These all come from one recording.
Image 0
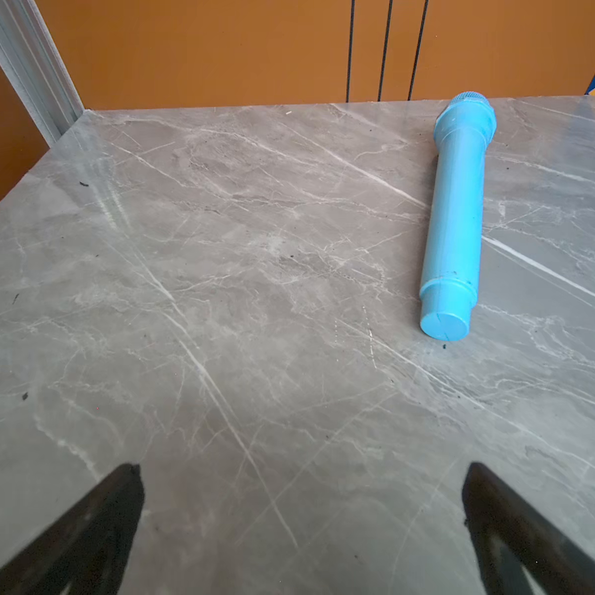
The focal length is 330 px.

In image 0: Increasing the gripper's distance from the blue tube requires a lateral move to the left.
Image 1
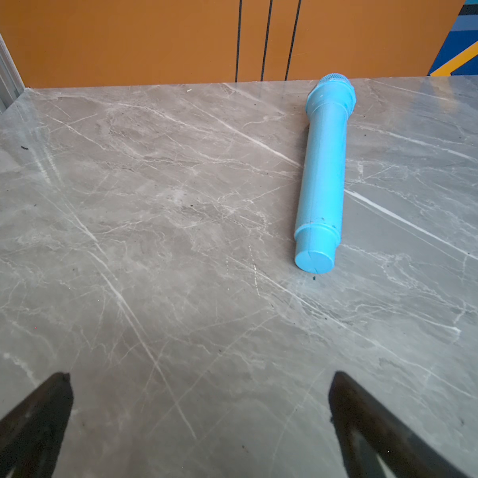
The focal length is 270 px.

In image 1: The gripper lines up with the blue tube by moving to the right.
